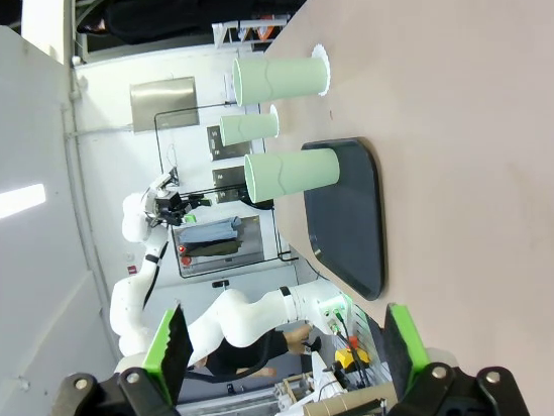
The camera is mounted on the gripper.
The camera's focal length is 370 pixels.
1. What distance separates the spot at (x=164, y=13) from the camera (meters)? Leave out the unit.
1.98
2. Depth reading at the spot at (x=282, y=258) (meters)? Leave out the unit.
4.62
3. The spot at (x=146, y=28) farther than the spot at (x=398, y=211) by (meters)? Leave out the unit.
1.59
